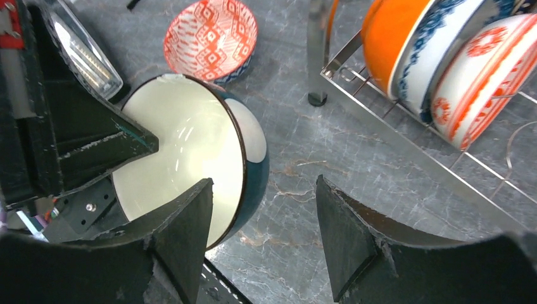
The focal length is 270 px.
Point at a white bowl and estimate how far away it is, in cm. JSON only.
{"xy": [491, 66], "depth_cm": 18.5}
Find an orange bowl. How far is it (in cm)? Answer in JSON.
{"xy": [394, 16], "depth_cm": 21.3}
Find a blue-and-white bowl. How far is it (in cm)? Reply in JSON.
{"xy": [455, 18], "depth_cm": 18.9}
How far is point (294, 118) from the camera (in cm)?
33.8
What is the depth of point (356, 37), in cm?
27.2
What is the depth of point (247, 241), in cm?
30.5
